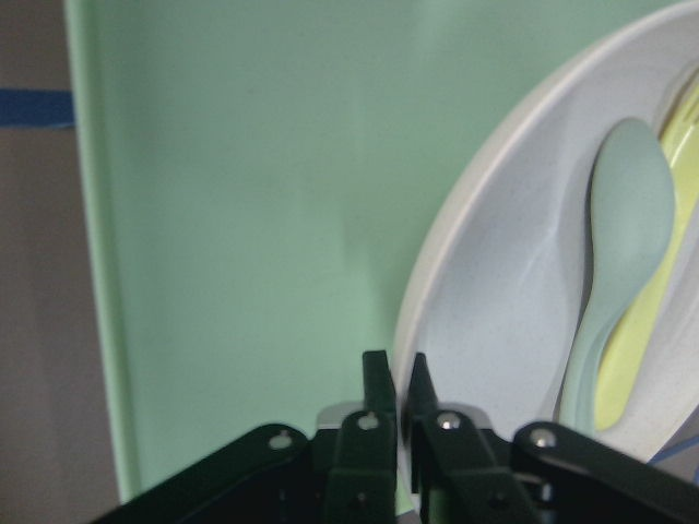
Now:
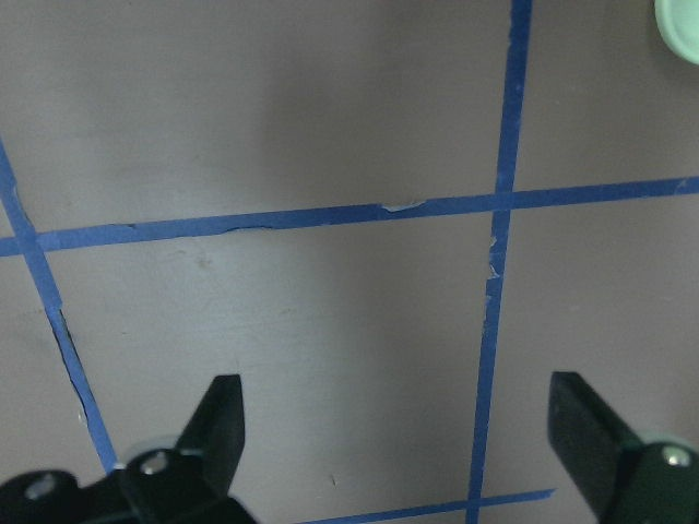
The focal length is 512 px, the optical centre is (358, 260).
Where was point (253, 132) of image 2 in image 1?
out of view
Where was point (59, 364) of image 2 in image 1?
out of view
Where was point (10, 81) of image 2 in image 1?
out of view
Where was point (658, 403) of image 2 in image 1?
out of view
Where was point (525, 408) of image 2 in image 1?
out of view
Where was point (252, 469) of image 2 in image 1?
out of view
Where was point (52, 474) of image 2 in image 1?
on the gripper
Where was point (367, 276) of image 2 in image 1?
out of view
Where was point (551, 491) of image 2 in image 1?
out of view
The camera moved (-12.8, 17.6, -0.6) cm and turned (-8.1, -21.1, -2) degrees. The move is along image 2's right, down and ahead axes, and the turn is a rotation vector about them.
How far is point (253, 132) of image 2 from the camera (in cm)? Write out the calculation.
Match in image 1: out of view, so can't triangulate
Depth ≈ 23.9 cm
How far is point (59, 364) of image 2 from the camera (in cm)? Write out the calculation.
Match in image 1: out of view, so can't triangulate
Depth ≈ 28.3 cm
